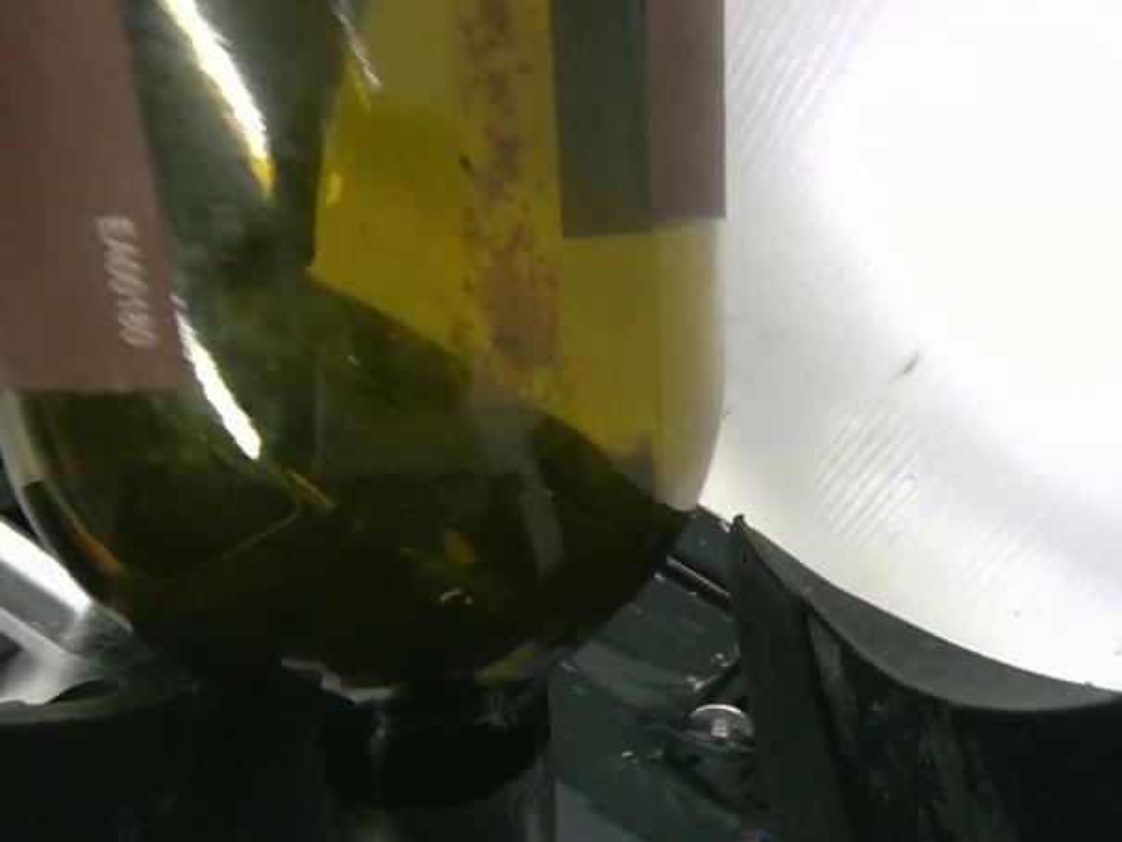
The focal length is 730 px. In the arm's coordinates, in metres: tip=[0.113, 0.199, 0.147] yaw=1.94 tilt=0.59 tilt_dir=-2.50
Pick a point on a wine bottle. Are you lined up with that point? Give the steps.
Wine bottle: at (360, 346)
Going straight down, the gripper lands at: (642, 395)
Error right in the picture ~ -0.008 m
Error up in the picture ~ 0.050 m
Picture right, in the arm's axes = (cos(yaw), sin(yaw)) = (cos(1.94), sin(1.94)) = (-0.361, 0.933)
Picture up, in the arm's axes = (-sin(yaw), cos(yaw)) = (-0.933, -0.361)
Move = error right * picture right + error up * picture up = -0.008 * (-0.361, 0.933) + 0.050 * (-0.933, -0.361) = (-0.044, -0.026) m
Target = tip + move = (0.113, 0.199) + (-0.044, -0.026) = (0.069, 0.173) m
Distance to move = sqrt((-0.044)**2 + (-0.026)**2) = 0.051 m
Lined up (within 0.02 m)? 0.051 >= 0.02, so no
